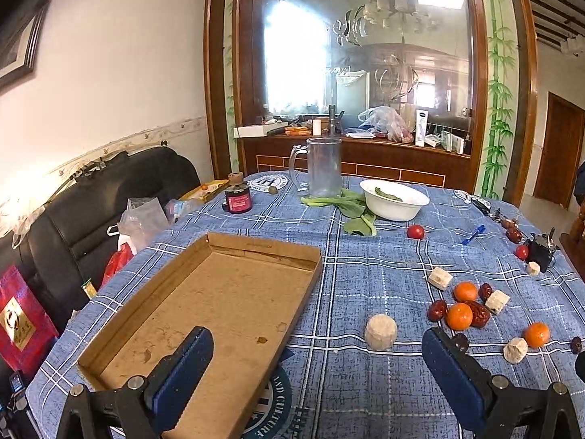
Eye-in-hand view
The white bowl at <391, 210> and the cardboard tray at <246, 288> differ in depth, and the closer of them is the cardboard tray.
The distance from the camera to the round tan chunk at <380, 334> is 23.2cm.
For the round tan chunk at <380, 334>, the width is 3.3cm.
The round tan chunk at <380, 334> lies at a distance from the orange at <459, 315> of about 10.4cm.
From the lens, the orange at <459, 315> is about 24.9cm away.
